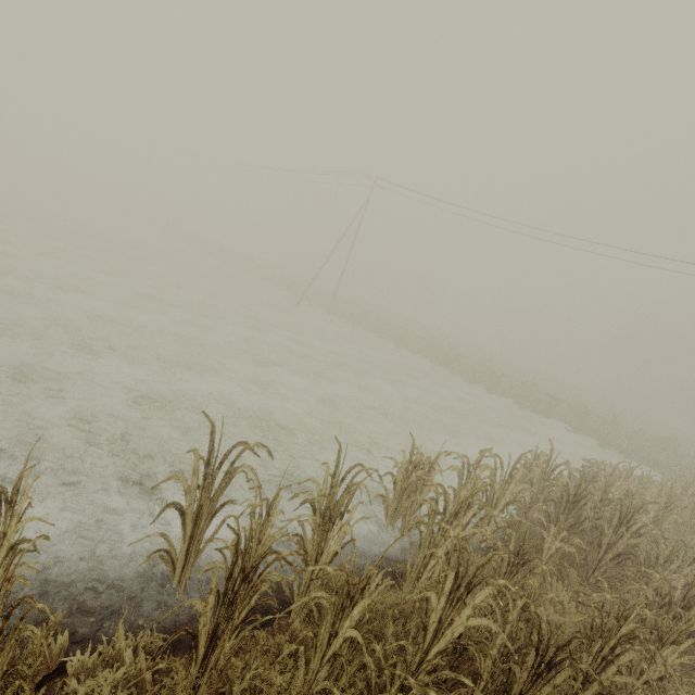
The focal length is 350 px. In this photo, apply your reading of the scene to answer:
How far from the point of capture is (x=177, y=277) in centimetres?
2384

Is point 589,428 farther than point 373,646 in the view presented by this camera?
Yes

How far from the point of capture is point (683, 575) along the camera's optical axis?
6.16 m

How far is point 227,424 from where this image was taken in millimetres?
7988

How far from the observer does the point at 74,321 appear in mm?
10047

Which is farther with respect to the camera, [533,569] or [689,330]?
[689,330]

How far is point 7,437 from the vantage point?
16.9ft

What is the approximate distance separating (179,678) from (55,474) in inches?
146

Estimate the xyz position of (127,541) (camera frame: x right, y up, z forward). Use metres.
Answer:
(-2.65, -2.33, 4.18)

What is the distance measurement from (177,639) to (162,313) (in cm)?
1306

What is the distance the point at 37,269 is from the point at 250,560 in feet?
50.6

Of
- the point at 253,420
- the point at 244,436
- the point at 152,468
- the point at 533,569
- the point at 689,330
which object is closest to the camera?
the point at 533,569

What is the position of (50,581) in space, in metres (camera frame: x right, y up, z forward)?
(-2.94, -2.32, 3.44)

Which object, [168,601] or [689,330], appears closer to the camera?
[168,601]

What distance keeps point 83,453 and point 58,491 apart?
92cm

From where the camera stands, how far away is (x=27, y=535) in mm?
3855

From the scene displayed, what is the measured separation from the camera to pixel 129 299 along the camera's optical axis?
14.2m

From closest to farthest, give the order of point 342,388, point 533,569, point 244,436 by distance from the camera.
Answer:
point 533,569 → point 244,436 → point 342,388
